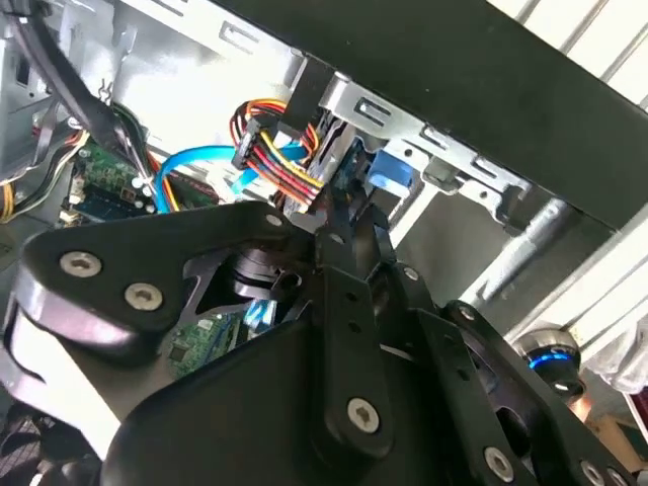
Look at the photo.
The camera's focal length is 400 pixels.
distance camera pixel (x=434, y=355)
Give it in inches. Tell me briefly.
In this image, the depth of pixel (x=434, y=355) is roughly 3.4 inches.

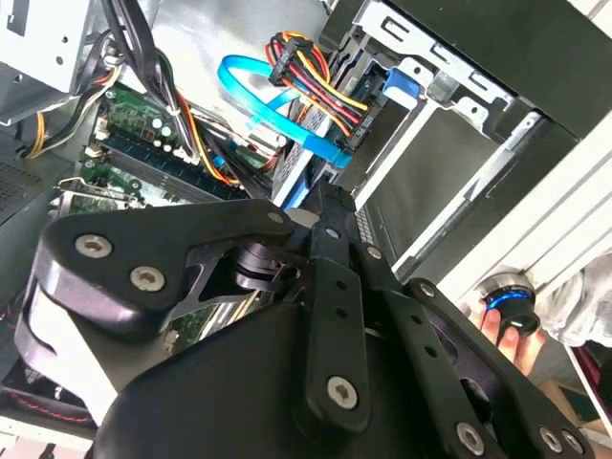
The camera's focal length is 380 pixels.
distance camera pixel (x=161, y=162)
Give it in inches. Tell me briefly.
In this image, the depth of pixel (x=161, y=162) is roughly 12.9 inches.

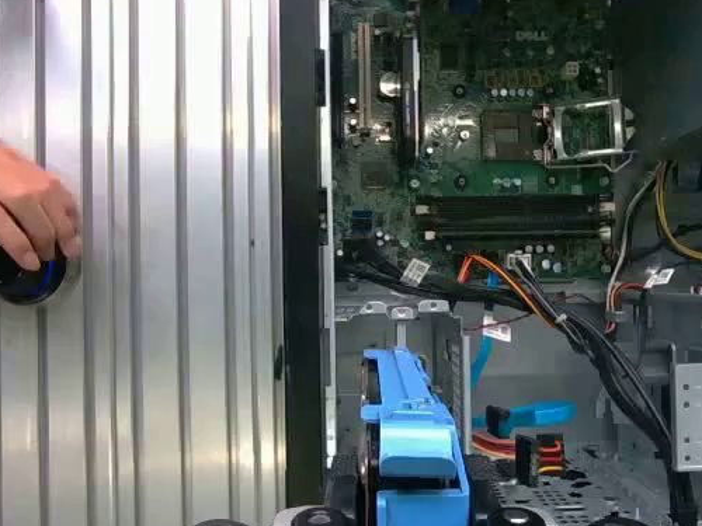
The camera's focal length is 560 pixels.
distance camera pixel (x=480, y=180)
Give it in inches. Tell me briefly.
In this image, the depth of pixel (x=480, y=180) is roughly 17.9 inches.

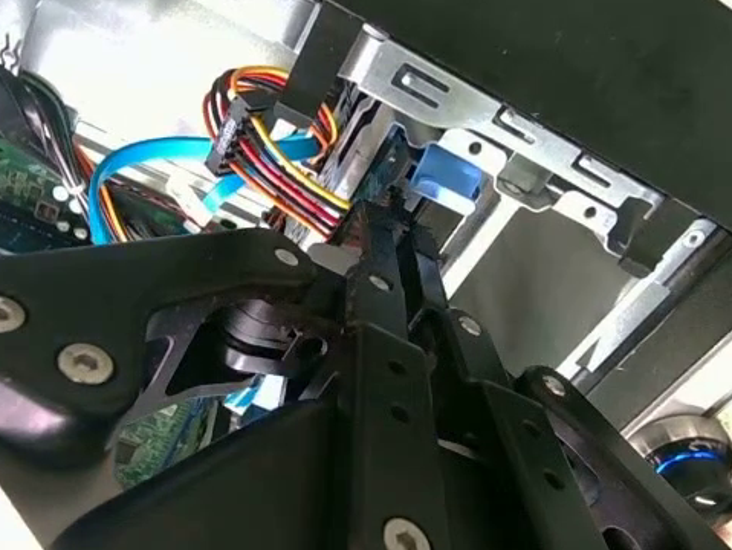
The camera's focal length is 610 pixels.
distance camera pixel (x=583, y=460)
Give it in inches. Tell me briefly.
In this image, the depth of pixel (x=583, y=460) is roughly 4.2 inches.

